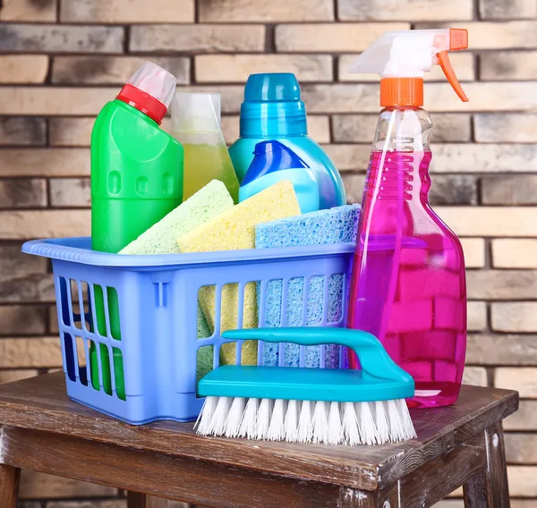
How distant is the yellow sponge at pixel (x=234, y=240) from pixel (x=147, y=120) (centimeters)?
Approx. 11.4 centimetres.

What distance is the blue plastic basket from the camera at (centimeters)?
Approx. 94.0 centimetres.

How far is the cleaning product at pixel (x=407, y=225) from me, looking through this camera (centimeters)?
Approx. 96.3 centimetres.

